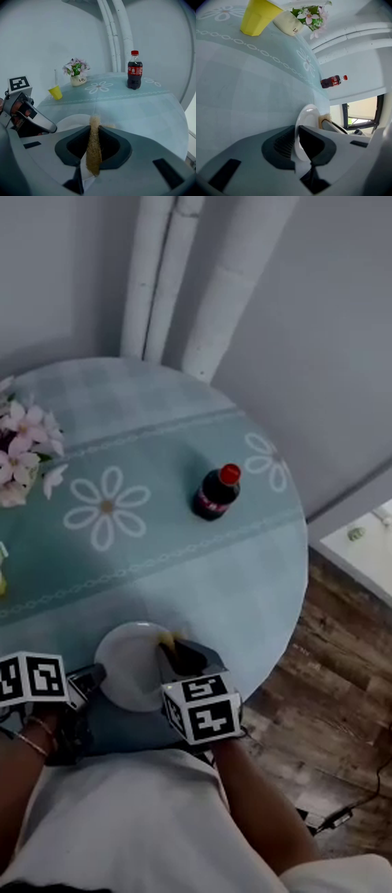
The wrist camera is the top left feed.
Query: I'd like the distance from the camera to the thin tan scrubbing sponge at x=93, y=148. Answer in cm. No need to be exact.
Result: Roughly 9 centimeters.
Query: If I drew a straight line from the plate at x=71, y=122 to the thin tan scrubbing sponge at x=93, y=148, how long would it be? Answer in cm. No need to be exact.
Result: Roughly 9 centimeters.
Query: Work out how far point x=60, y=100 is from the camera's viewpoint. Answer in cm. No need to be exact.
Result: Roughly 27 centimeters.
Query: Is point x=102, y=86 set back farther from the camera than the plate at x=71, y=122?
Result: Yep.
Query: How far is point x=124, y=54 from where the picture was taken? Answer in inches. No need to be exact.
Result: Roughly 17 inches.
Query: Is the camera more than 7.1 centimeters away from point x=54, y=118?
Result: Yep.
